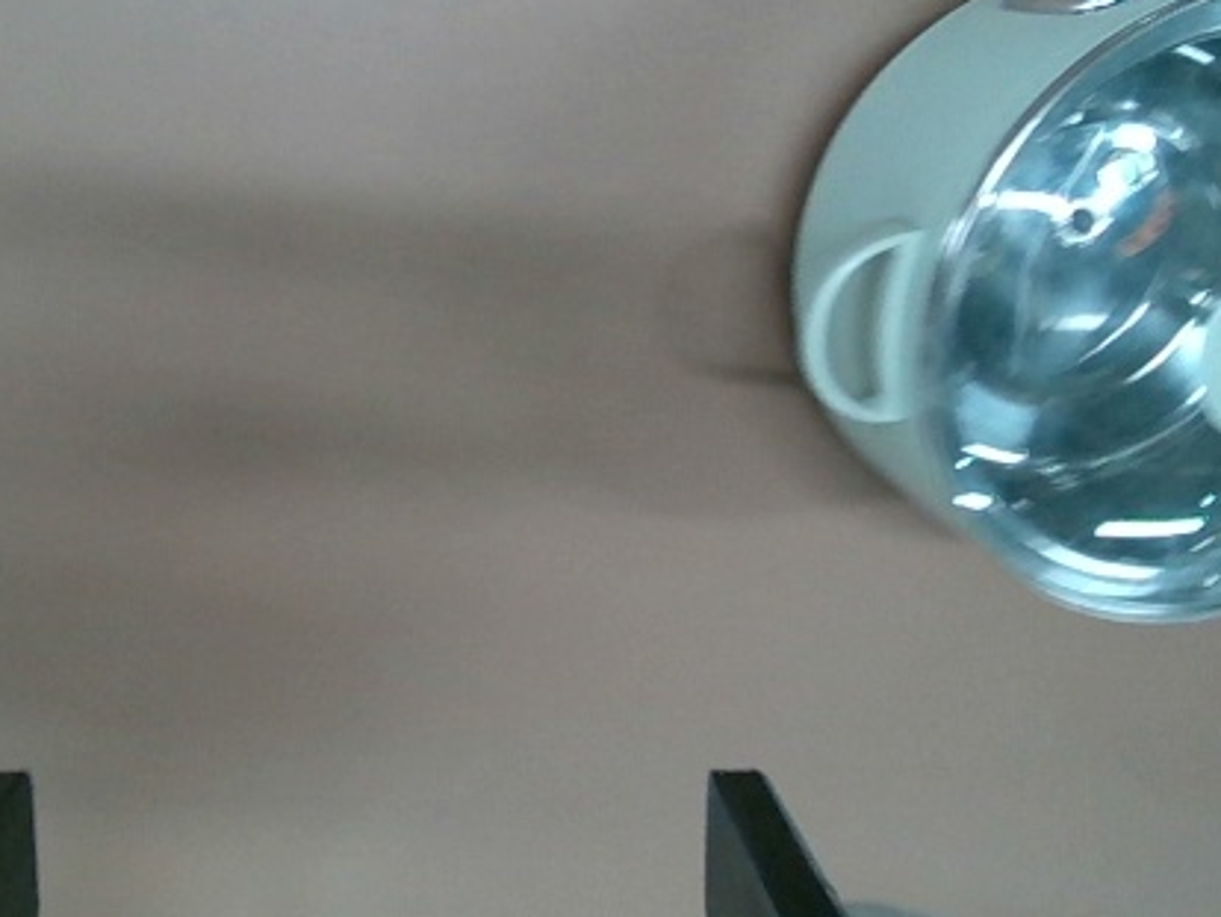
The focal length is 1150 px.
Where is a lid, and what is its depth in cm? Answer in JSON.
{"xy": [1154, 352], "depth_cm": 49.6}
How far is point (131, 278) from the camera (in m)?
0.495
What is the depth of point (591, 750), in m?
0.593
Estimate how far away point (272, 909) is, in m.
0.603
